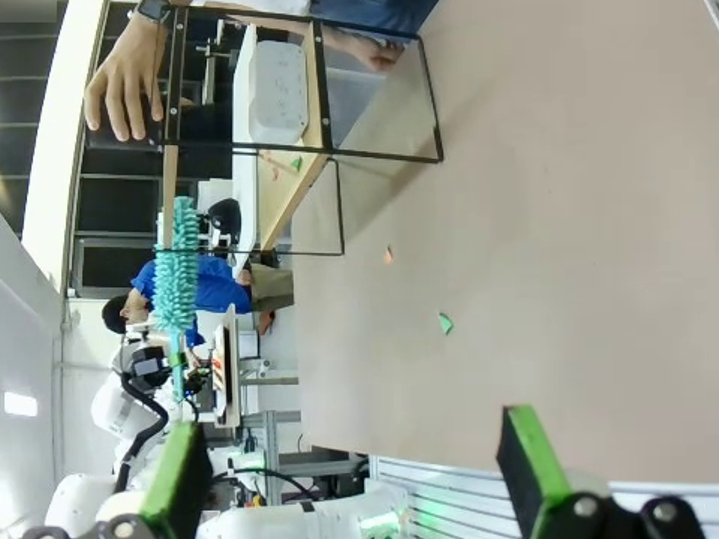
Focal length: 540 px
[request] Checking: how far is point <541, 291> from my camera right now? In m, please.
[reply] About 0.494 m from the camera.
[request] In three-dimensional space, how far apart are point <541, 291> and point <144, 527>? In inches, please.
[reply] ~18.1 in
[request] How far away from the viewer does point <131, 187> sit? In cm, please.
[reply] About 504.0 cm.
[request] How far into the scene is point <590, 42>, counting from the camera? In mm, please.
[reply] Roughly 417 mm from the viewpoint.
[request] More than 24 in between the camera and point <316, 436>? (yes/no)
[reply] yes
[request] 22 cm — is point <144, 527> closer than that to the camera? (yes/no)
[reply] yes
